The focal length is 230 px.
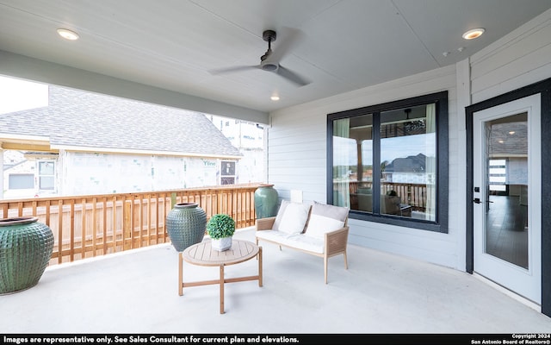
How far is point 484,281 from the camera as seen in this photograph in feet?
9.57

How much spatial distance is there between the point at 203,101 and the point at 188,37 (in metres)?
2.25

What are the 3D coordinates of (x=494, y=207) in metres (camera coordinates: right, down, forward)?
(2.73, 0.43, 2.92)

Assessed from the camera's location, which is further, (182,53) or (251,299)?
(182,53)

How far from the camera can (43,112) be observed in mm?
5980

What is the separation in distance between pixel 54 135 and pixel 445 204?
27.0ft

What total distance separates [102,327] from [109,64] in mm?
3246

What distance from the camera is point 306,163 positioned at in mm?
5332

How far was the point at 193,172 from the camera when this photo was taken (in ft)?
27.5

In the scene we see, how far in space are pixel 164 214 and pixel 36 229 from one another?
1.91 m

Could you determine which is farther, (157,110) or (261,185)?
(157,110)

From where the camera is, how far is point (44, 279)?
293 cm

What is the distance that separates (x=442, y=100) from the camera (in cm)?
346

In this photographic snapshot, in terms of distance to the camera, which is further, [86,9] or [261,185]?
[261,185]

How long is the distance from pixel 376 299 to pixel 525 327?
1.19 m

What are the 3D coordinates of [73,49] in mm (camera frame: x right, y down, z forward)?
(-2513, -1527, 2914)

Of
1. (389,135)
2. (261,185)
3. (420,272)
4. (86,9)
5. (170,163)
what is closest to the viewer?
(86,9)

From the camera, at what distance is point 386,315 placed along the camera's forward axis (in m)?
2.20

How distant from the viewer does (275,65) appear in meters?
2.50

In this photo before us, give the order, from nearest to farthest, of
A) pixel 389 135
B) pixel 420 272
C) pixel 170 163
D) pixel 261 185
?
pixel 420 272 → pixel 389 135 → pixel 261 185 → pixel 170 163

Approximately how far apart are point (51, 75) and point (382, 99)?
16.6 feet

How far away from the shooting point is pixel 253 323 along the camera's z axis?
6.79ft

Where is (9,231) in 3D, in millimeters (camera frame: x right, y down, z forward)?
(-2921, 647, 2566)
